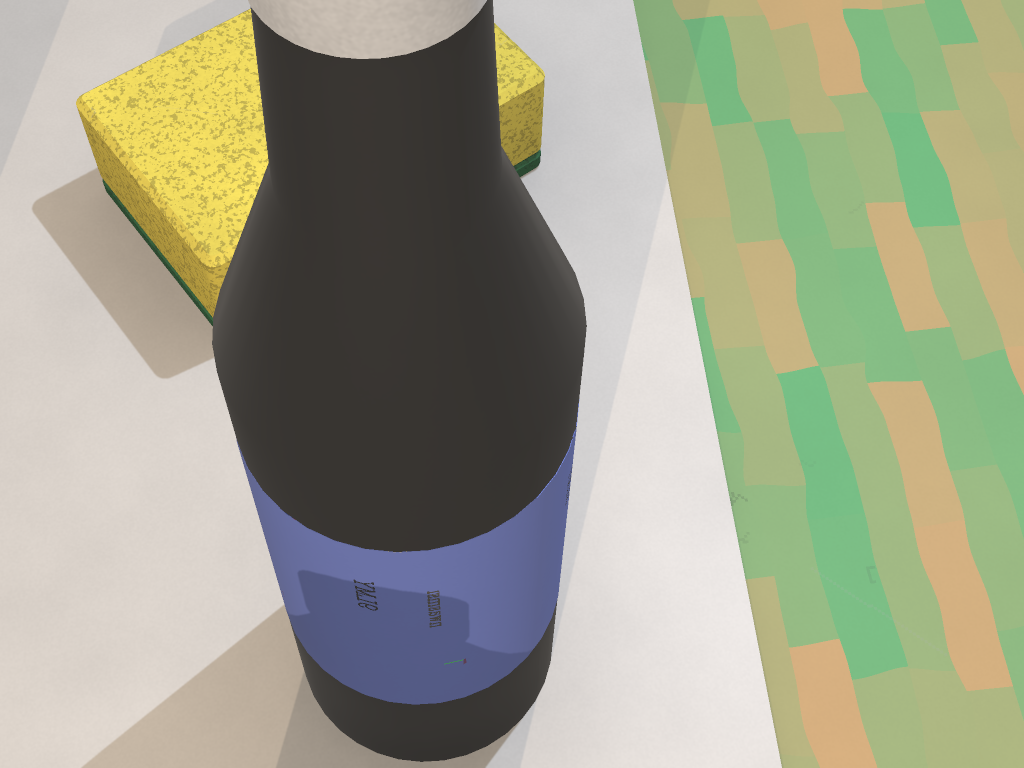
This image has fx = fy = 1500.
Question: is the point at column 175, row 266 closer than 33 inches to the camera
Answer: yes

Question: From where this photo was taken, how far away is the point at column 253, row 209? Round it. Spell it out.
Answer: eight inches

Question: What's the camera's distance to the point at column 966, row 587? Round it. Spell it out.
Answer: fifteen inches

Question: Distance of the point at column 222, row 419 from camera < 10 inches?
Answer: no

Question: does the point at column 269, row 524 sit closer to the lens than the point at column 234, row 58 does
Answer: yes

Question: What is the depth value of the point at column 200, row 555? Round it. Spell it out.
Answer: fifteen inches

